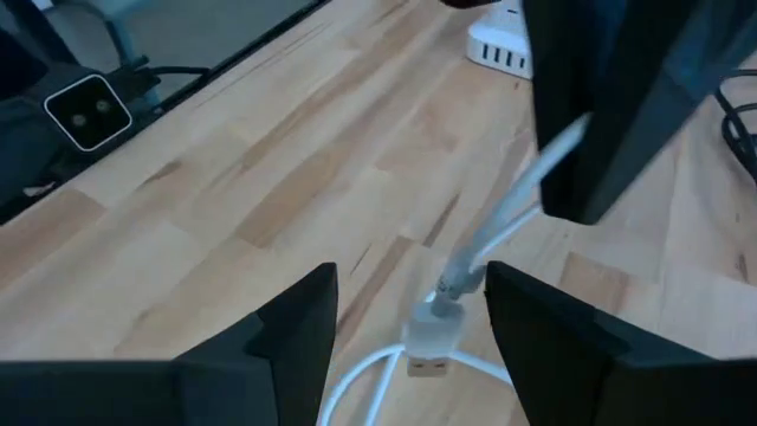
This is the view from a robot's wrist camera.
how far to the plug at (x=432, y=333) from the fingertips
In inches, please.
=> 0.6 in.
